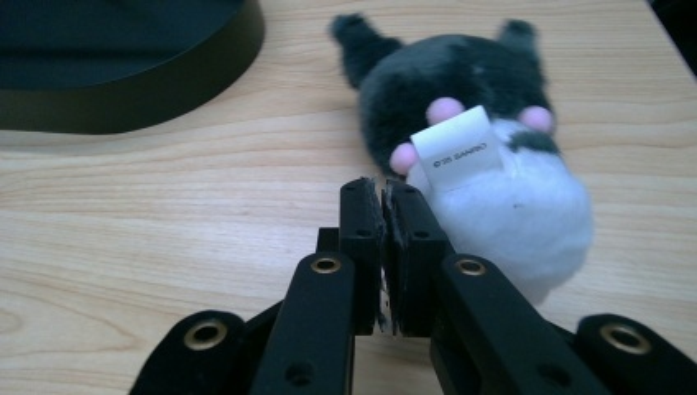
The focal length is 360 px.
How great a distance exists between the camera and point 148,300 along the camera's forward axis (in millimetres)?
133

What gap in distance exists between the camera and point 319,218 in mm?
146

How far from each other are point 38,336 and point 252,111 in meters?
0.127

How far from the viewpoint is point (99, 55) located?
22.3 centimetres

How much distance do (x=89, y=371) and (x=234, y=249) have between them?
6.1 cm

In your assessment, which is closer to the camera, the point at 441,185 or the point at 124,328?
the point at 441,185

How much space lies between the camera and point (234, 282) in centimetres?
13.4

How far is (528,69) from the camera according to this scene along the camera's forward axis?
0.338ft

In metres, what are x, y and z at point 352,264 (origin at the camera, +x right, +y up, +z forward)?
(0.001, -0.013, 0.070)

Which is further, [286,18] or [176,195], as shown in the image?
[286,18]

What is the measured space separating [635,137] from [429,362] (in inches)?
5.26

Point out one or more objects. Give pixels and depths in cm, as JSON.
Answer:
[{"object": "small plush toy", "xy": [480, 155], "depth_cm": 7.9}, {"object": "pale wooden worktop", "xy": [163, 214], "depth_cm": 15.4}, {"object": "black oval tray", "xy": [132, 91], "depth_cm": 16.8}]

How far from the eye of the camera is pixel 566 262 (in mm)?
77

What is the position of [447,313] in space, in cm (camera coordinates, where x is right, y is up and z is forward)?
(1.8, -2.1, 6.5)

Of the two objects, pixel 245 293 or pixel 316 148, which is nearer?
pixel 245 293

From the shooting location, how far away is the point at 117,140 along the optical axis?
7.18 inches

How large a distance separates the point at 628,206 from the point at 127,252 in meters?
0.200

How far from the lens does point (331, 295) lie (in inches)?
2.44
